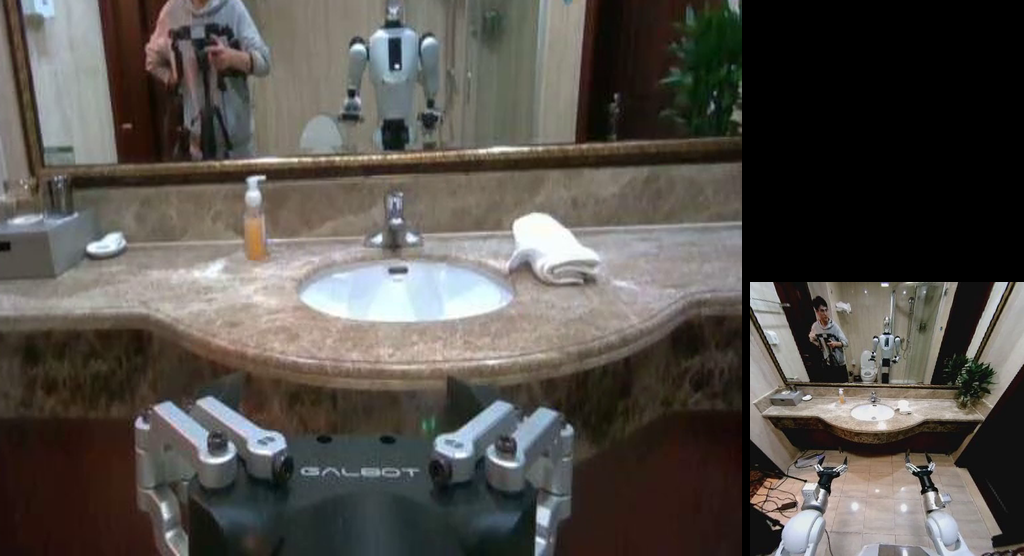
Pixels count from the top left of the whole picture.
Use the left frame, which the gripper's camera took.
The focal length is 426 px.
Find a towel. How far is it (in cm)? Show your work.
Pixel: (552, 249)
Edge pixels: (544, 282), (562, 224)
Size in pixels = sqrt((562 - 544)^2 + (282 - 224)^2) = 61 px
True size ≈ 12.9 cm
Depth = focal length * true size / size in pixels = 426 * 12.9 / 61 = 90.1 cm
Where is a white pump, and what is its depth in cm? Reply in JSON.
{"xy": [254, 197], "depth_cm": 106.0}
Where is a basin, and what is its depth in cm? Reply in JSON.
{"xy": [405, 289], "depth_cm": 102.9}
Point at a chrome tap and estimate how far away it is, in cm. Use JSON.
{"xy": [392, 219], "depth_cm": 103.2}
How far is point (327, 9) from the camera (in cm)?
325.0
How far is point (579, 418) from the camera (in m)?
0.725
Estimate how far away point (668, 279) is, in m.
0.834
